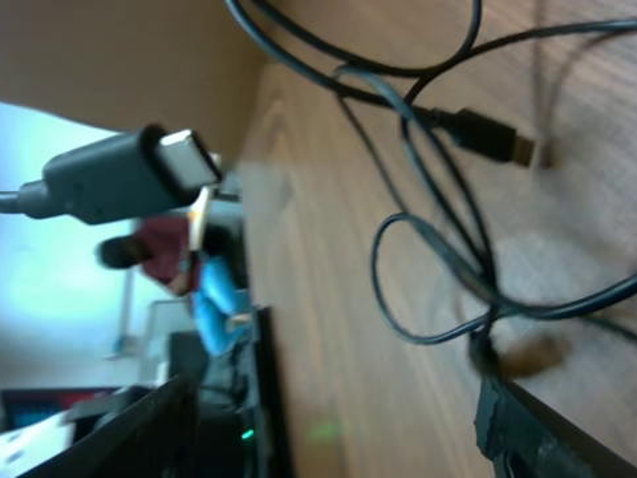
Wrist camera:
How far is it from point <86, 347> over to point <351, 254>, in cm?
374 cm

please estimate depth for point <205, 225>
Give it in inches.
88 in

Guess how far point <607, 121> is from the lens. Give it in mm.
141 mm

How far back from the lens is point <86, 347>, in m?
3.47 m

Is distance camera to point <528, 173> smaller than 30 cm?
Yes

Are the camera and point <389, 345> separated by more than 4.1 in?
Yes

